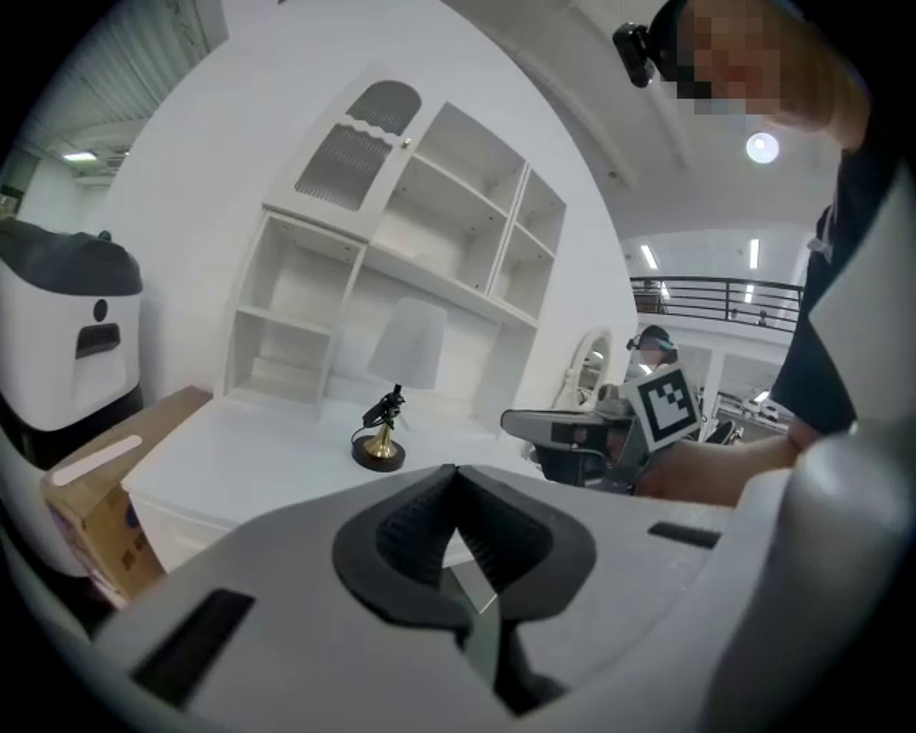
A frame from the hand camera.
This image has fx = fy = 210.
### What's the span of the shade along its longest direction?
The span of the shade along its longest direction is 16.7 centimeters.

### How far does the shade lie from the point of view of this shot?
Relative to the camera, the shade sits at a depth of 41.3 centimeters.

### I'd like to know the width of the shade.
A gripper closing on the shade needs an opening of about 11.9 centimeters.

